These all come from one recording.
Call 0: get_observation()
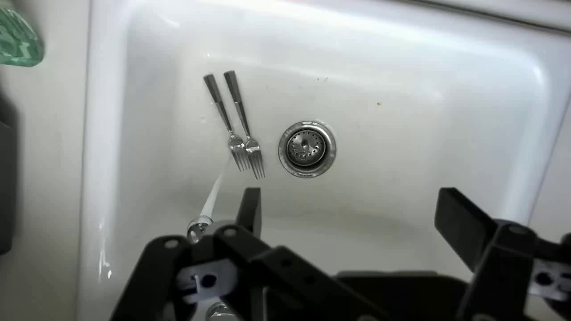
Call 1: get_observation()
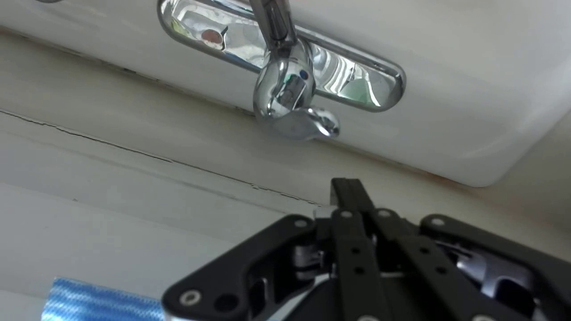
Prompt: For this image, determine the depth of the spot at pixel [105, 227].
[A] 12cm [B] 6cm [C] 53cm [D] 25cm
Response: [D]

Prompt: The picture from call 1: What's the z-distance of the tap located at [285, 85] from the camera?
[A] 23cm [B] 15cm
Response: [A]

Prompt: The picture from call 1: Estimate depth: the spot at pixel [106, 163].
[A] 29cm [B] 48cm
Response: [A]

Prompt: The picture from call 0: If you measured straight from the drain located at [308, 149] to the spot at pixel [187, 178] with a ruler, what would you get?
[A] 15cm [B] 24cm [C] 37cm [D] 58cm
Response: [B]

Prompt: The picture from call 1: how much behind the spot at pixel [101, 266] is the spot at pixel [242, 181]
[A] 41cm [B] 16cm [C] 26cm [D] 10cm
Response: [D]

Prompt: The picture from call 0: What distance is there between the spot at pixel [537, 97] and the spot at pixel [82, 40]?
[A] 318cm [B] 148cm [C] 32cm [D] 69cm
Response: [D]

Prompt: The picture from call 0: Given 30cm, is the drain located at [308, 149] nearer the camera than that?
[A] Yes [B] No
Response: [B]

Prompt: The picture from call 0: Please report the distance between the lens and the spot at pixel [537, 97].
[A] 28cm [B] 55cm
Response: [B]

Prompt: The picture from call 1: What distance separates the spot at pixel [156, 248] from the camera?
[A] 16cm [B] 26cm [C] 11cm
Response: [B]

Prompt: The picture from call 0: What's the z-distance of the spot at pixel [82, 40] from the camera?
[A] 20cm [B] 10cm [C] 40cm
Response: [C]

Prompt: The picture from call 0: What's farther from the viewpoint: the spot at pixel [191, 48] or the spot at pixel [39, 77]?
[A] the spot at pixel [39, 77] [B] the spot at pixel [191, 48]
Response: [B]

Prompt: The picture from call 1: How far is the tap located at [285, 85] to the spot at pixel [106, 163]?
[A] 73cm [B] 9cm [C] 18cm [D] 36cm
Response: [C]

